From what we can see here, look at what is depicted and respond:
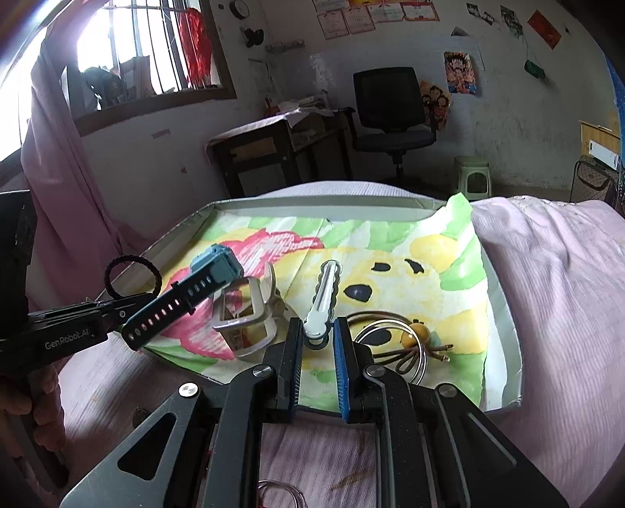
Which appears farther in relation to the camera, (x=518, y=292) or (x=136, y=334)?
(x=518, y=292)

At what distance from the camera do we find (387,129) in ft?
4.719

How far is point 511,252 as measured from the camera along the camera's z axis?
0.694 feet

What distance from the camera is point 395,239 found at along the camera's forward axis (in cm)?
25.3

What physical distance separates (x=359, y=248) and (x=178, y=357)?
19.4 cm

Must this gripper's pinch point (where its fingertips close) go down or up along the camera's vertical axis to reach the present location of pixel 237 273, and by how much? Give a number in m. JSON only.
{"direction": "up", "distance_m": 0.029}

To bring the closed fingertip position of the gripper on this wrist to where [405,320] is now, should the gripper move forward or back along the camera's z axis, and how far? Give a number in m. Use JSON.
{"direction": "forward", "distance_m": 0.031}

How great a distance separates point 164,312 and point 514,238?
1.269 ft

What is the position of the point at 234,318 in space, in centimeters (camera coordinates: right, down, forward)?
(-5.2, 3.6, 14.7)

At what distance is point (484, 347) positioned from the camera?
0.121 meters

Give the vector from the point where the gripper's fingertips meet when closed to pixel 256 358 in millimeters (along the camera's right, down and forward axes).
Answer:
(-38, 24, 13)

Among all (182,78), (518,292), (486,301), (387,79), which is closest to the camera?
(486,301)

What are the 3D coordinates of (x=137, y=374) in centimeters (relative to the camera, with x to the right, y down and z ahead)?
(-14.3, 9.0, 13.9)

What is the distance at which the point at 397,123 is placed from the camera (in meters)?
1.383

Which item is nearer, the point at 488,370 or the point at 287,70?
the point at 488,370

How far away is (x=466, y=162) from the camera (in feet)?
4.143

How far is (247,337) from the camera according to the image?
0.479 ft

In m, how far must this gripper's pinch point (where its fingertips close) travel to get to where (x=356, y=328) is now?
0.044

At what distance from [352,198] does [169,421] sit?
0.296m

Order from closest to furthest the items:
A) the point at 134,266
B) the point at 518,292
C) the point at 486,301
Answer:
1. the point at 486,301
2. the point at 518,292
3. the point at 134,266

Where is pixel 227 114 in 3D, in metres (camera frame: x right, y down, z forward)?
(-0.454, -0.778, 1.017)

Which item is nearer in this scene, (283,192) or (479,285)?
(479,285)

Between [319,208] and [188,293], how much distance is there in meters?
0.214

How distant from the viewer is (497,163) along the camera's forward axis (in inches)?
57.24

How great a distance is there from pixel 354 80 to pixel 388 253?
1683mm

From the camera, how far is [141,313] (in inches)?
4.74

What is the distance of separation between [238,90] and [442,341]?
149.9 cm
